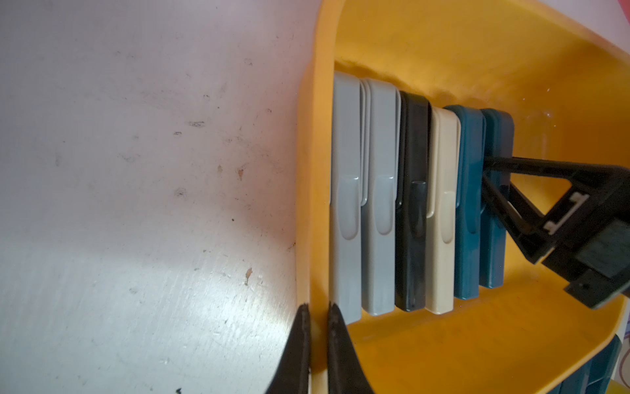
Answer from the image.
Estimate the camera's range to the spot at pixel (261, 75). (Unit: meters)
Close to 0.137 m.
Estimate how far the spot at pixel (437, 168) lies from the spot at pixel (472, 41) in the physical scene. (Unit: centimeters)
About 8.1 cm.
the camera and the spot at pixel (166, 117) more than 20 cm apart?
no
